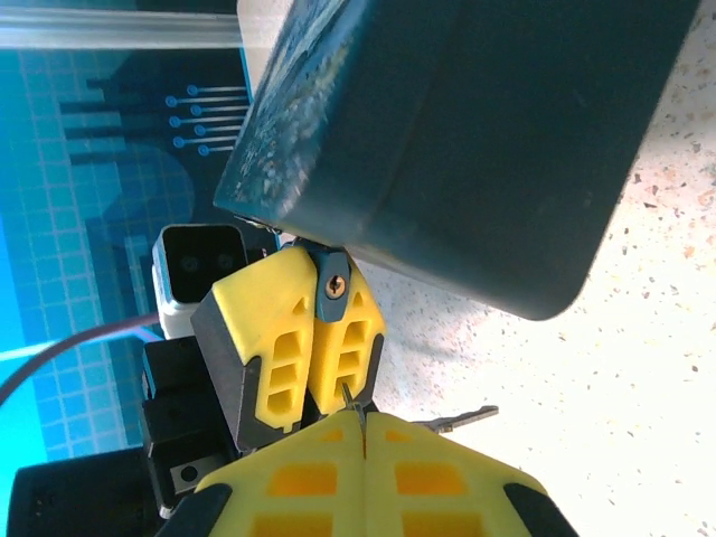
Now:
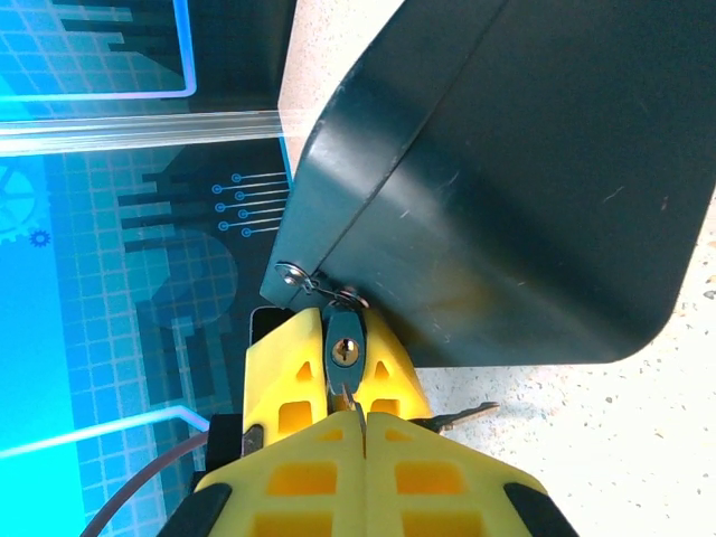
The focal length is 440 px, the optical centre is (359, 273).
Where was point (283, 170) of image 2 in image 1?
[243, 85]
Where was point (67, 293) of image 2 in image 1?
[8, 206]
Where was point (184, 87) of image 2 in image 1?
out of view
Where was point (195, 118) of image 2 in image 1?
[143, 17]
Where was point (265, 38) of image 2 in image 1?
out of view
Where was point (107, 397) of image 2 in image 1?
[59, 314]
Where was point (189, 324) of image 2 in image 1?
[143, 244]
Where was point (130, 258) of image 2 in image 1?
[77, 172]
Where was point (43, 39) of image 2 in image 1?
out of view
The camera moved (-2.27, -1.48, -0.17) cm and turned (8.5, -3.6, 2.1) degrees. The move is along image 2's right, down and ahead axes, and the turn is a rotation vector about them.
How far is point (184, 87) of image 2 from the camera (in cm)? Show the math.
Match in image 1: out of view, so can't triangulate
Estimated depth: about 72.9 cm
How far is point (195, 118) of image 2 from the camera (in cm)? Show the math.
Match in image 1: (143, 17)
Lens distortion: small
With the camera's turn undone = (143, 17) rotated by (-8.5, 3.6, -2.1) degrees = (182, 110)
Disparity in x = 182 - 195 = -13 px
Pixels from centre = 182 - 359 = -177 px
Depth = (focal length * move right - pixels from centre * move ahead) / disparity = (440 * (-2.27) - (-177) * (-0.17)) / (-13) = (-998.8 - 30.09) / (-13) = -1028.89 / (-13) = 79.1 cm
